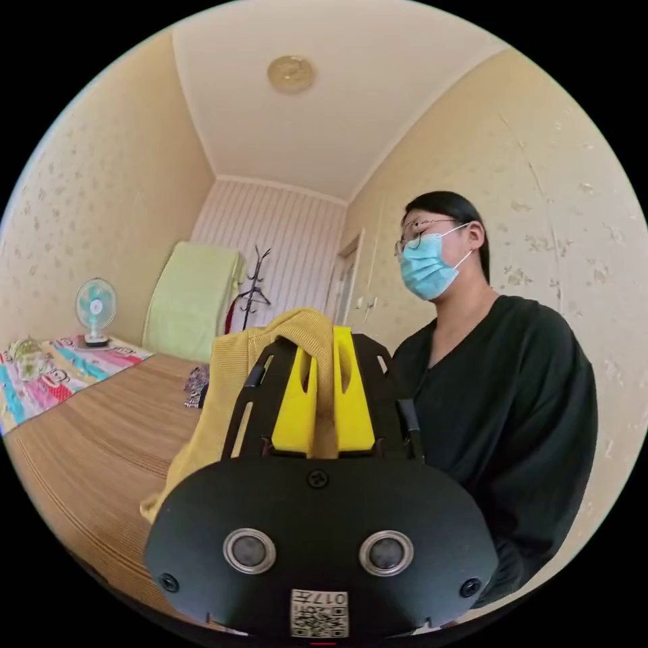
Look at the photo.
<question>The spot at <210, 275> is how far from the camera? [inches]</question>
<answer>79.6 in</answer>
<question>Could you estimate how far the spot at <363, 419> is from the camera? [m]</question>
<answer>0.070 m</answer>
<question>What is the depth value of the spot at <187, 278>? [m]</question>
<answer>1.909 m</answer>
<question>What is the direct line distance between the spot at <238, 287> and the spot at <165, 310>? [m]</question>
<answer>1.037 m</answer>
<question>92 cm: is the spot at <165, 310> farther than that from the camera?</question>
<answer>yes</answer>
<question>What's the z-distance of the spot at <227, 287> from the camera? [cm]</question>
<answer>214.6 cm</answer>
